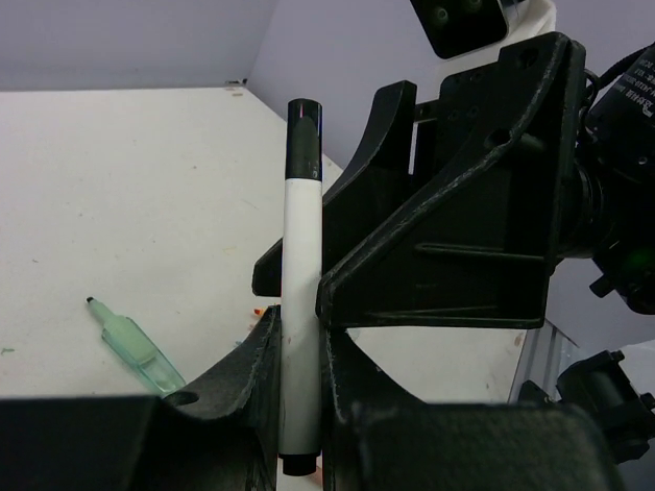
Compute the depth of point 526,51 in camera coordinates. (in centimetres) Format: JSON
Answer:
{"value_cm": 14.0}
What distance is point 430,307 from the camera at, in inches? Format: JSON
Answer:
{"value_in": 5.1}
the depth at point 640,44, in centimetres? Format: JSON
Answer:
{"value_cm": 52.8}
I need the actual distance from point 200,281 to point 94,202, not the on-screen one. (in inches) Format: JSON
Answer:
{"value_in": 5.7}
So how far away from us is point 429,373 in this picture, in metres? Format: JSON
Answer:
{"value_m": 0.487}
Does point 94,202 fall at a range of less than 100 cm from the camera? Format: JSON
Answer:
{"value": true}
